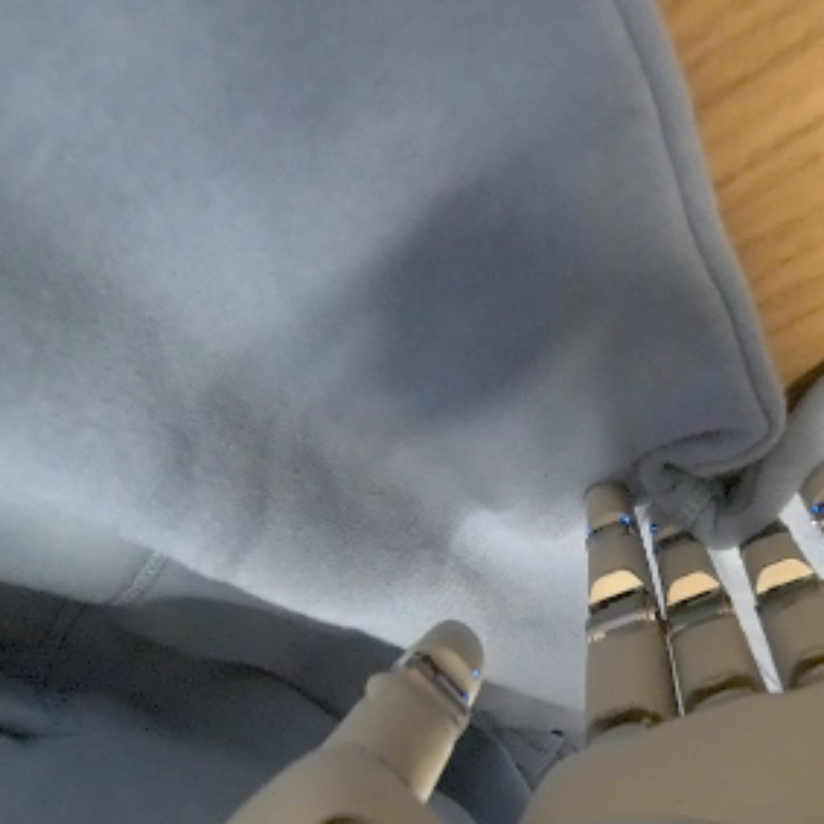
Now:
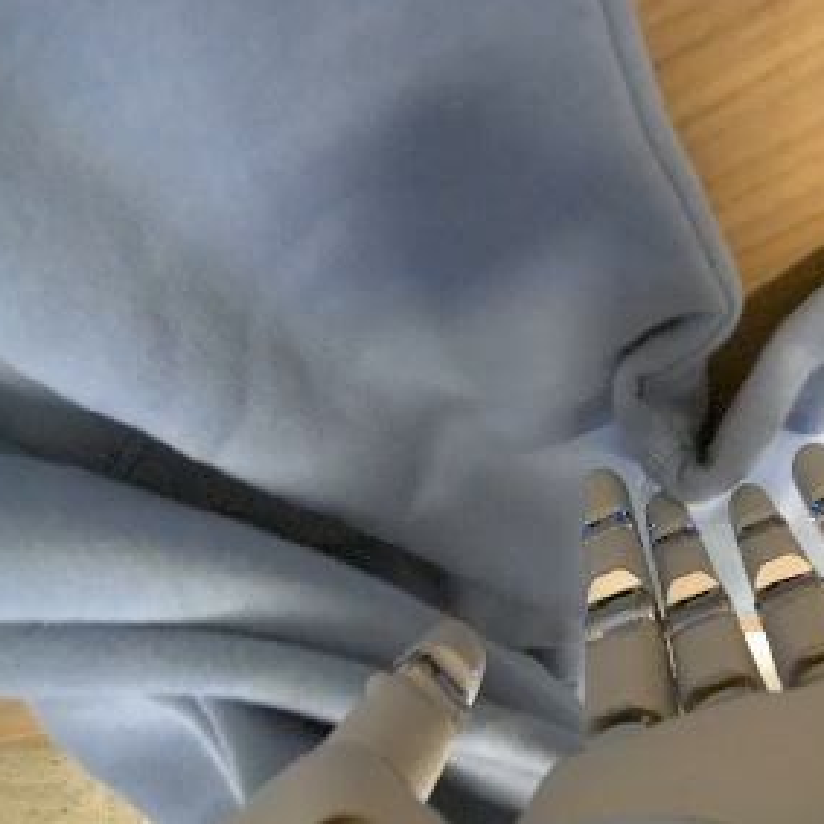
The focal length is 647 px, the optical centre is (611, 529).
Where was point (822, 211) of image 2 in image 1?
out of view
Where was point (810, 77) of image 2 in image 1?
out of view
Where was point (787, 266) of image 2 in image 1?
out of view
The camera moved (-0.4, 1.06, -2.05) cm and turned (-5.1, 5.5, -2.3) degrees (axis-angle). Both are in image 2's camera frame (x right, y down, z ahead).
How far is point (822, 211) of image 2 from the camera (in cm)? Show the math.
In image 1: out of view, so can't triangulate
Estimated depth ≈ 15.5 cm
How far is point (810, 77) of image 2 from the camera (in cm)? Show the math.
In image 1: out of view, so can't triangulate
Estimated depth ≈ 12.6 cm
